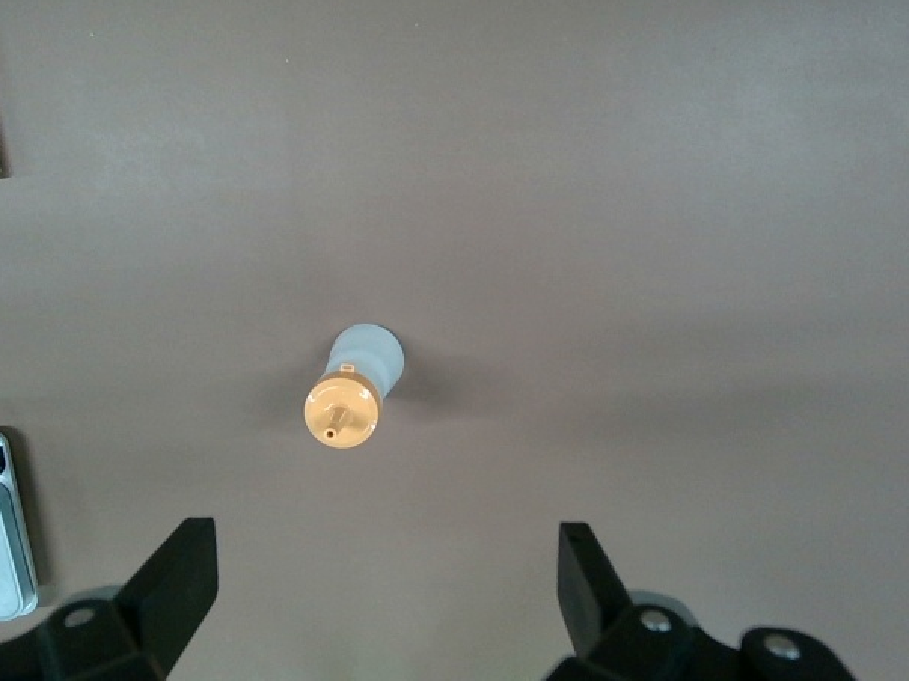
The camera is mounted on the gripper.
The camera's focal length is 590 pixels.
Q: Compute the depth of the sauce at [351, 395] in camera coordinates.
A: 16.1 inches
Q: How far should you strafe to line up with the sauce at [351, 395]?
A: 1.6 inches left
